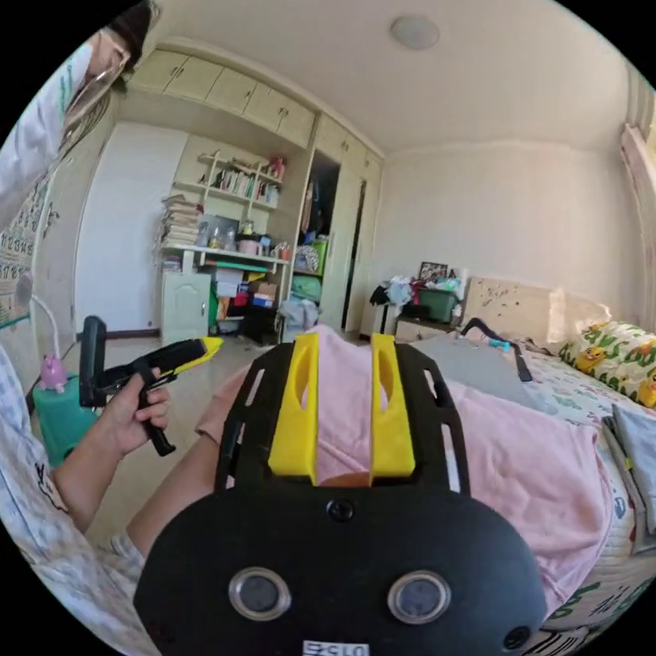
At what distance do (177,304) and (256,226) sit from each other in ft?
5.211

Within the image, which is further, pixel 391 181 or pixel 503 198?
pixel 391 181

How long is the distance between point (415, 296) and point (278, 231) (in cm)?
194.4

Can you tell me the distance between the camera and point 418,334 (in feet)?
7.533

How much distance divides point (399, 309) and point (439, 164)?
8.029 ft

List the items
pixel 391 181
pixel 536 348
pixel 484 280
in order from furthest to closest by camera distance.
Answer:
1. pixel 391 181
2. pixel 484 280
3. pixel 536 348

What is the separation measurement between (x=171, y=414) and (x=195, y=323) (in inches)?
43.44

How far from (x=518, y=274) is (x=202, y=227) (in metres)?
3.612

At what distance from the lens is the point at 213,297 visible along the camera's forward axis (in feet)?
7.308

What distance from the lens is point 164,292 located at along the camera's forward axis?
67.80 inches

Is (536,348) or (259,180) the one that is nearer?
(536,348)

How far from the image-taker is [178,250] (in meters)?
1.885

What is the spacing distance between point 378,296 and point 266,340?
1426 mm

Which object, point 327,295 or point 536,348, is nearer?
point 536,348

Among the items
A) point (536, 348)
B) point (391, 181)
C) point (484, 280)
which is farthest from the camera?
point (391, 181)

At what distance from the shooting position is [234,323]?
9.124 ft

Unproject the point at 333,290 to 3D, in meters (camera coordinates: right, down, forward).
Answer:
(0.071, -0.526, 3.093)

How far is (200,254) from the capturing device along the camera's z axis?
6.350 feet

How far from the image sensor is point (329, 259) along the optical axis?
2924 mm

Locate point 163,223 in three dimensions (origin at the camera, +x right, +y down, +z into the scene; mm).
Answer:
(-1677, -1064, 1763)

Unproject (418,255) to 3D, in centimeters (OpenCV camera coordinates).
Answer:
(130.6, -106.8, 296.5)

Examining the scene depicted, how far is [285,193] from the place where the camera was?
104.97 inches

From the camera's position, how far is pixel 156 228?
1958 mm
